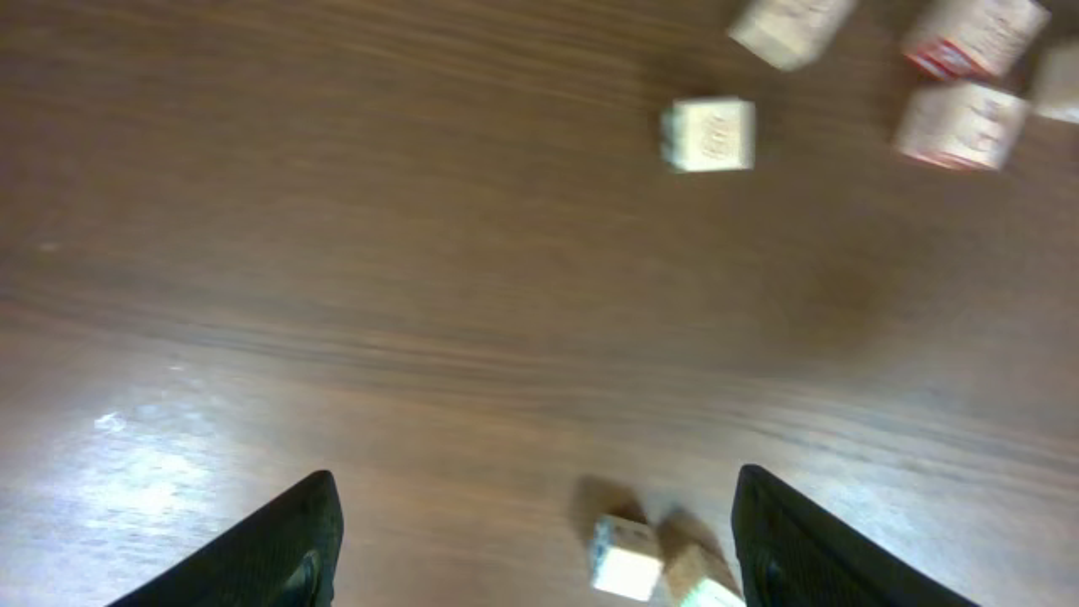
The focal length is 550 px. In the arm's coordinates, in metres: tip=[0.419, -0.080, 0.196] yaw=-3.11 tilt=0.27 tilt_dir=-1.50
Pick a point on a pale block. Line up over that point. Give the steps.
Pale block: pixel (710, 125)
Going straight down, the gripper lands at: (542, 298)
Gap right in the picture ≈ 0.075 m
Gap up in the picture ≈ 0.087 m
Picture right, in the arm's axes = (cos(yaw), sin(yaw)) = (cos(-3.11), sin(-3.11)) = (-1.000, -0.032)
Picture up, in the arm's axes = (-sin(yaw), cos(yaw)) = (0.032, -1.000)
Move = gap right * picture right + gap up * picture up = 0.075 * (-1.000, -0.032) + 0.087 * (0.032, -1.000) = (-0.072, -0.089) m
New position = tip + move = (0.419, -0.080) + (-0.072, -0.089) = (0.347, -0.169) m
Distance to move = sqrt((-0.072)^2 + (-0.089)^2) = 0.114 m
Lined up before the move (within 0.02 m)? 0.114 >= 0.02, so no
